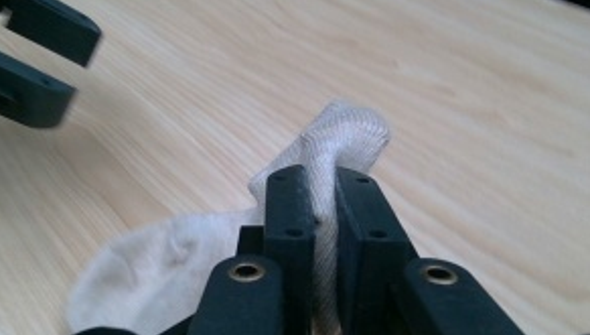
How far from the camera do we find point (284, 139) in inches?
10.58

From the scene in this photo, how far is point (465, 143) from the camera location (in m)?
0.279

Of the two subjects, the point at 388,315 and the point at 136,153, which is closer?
the point at 388,315

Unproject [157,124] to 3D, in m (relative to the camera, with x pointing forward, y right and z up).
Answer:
(0.270, -0.085, 0.026)

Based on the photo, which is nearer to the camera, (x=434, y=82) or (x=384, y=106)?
(x=384, y=106)

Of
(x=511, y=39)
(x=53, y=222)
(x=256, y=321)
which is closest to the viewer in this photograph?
(x=256, y=321)

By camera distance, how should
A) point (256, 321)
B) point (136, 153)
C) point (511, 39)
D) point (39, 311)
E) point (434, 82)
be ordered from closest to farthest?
1. point (256, 321)
2. point (39, 311)
3. point (136, 153)
4. point (434, 82)
5. point (511, 39)

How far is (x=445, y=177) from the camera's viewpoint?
25.5 cm

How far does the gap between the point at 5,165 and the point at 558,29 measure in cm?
44.8

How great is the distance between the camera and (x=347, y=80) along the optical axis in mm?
321

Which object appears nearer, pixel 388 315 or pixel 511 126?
pixel 388 315

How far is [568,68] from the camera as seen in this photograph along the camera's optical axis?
35.8 cm

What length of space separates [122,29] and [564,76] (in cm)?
34.9

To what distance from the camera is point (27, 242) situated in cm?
20.1

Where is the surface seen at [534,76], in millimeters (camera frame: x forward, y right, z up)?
(346, 183, 69)

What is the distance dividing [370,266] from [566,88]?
32.9 centimetres

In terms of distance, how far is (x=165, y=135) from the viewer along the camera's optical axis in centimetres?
26.3

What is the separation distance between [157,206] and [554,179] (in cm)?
22.5

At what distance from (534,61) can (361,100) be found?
0.161 m

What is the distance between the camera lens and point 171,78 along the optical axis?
0.308 meters

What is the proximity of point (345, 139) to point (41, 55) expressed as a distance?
0.288 m

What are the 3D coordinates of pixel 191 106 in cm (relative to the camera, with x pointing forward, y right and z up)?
(28.5, -6.7, 3.9)

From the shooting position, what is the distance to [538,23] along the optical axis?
0.414 m
